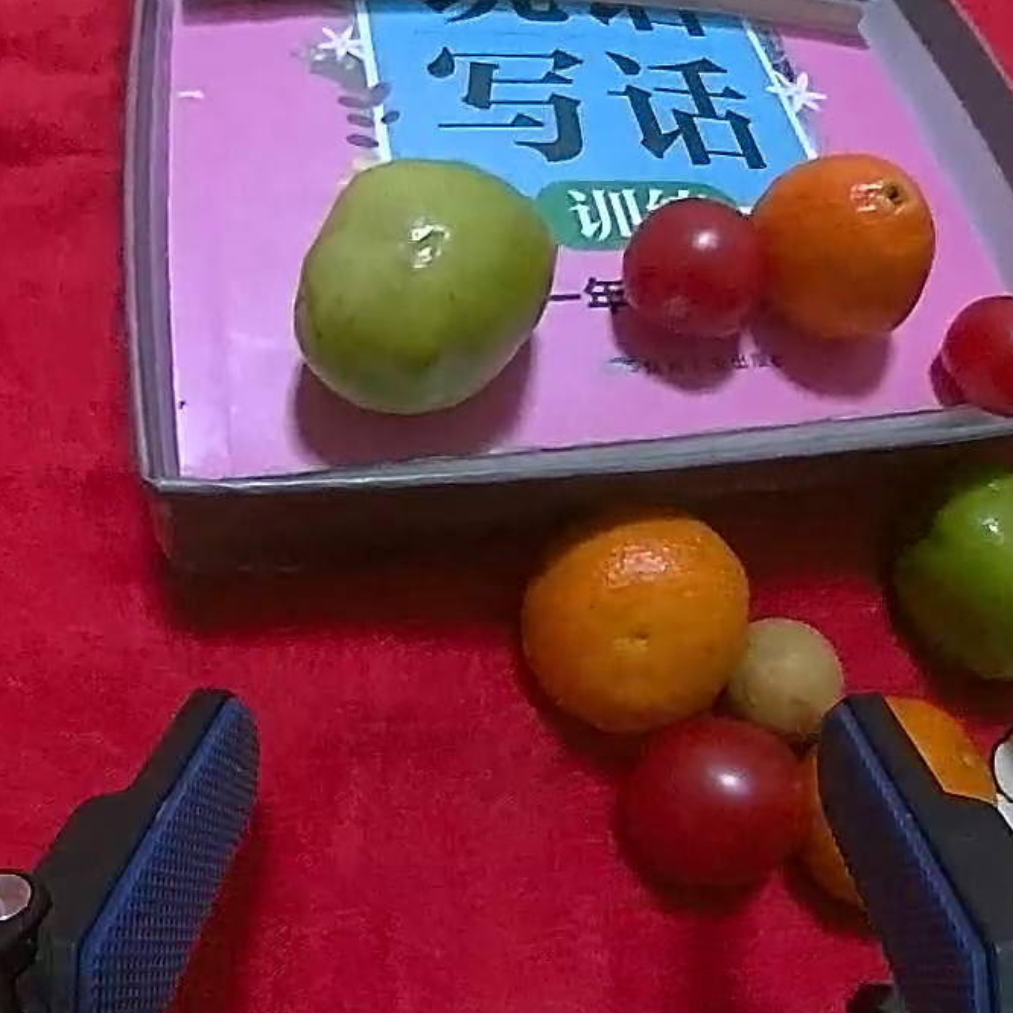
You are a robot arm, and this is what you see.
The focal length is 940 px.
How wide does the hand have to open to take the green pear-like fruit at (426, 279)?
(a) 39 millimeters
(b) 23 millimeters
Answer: a
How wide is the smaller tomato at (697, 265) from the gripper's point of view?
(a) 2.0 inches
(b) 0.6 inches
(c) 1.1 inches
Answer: c
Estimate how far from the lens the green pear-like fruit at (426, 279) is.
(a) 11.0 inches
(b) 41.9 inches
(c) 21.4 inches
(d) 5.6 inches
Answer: d
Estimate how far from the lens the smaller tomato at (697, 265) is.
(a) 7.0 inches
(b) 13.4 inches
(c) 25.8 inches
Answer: a
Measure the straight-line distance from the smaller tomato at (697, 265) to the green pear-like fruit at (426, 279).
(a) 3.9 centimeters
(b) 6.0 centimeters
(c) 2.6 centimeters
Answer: b
